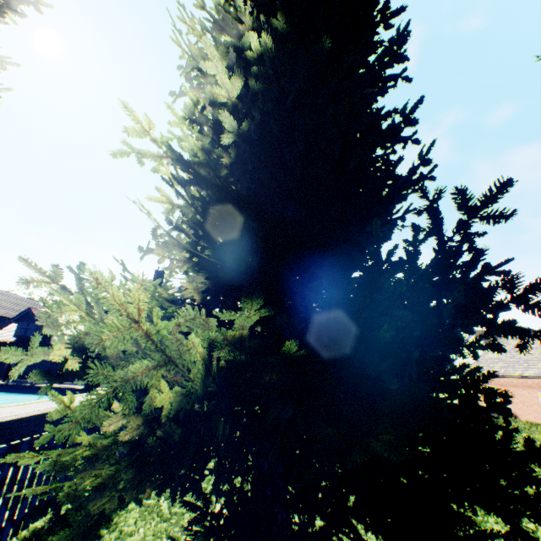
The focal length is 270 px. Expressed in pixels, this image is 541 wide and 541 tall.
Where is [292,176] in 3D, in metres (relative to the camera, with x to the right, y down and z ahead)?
(0.24, -1.02, 2.92)

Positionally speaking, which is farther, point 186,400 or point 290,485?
point 290,485

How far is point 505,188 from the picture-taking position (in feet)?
5.24

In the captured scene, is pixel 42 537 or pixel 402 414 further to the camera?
pixel 42 537

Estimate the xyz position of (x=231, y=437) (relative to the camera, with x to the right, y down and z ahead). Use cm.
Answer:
(-39, 164, 266)

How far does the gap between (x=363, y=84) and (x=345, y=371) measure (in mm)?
3971

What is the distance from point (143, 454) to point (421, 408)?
7.96ft

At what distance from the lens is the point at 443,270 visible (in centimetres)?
197

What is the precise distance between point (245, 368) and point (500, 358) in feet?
112

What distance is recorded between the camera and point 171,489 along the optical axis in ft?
6.79

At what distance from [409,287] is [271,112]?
210 centimetres

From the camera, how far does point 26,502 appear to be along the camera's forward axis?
3.81m

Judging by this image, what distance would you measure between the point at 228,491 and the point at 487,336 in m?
2.64

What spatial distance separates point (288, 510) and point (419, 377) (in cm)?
171

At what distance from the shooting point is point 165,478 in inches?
60.2

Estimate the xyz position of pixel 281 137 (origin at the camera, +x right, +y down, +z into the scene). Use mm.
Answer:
(108, -1358, 2760)

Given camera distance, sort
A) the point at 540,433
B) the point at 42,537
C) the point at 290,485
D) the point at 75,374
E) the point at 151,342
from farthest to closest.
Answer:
the point at 540,433 → the point at 42,537 → the point at 290,485 → the point at 75,374 → the point at 151,342

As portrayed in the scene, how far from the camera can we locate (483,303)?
58.1 inches

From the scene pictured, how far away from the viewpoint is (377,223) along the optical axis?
7.04 feet

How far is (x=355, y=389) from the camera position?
2.07 metres

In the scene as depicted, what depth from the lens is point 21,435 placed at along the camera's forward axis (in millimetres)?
7328

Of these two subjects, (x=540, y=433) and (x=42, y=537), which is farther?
(x=540, y=433)

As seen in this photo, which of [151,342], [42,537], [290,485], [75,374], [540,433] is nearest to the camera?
[151,342]
